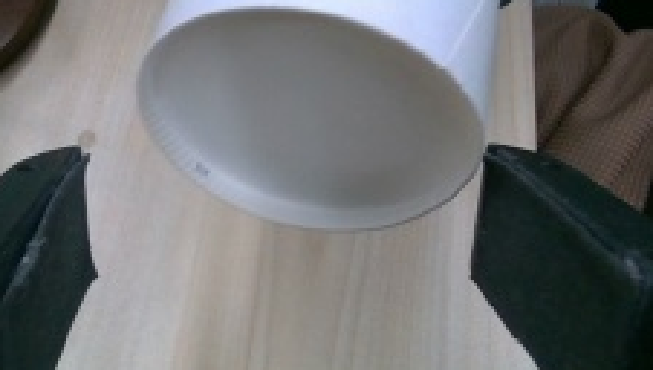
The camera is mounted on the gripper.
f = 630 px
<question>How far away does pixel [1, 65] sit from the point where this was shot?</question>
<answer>19.4 centimeters</answer>
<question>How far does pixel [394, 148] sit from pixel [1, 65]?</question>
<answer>15.5 centimeters</answer>
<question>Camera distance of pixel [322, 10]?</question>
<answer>7.7 centimeters</answer>
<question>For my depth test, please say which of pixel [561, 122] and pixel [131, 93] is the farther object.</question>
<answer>pixel [561, 122]</answer>
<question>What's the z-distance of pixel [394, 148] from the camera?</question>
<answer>10.0 centimeters</answer>
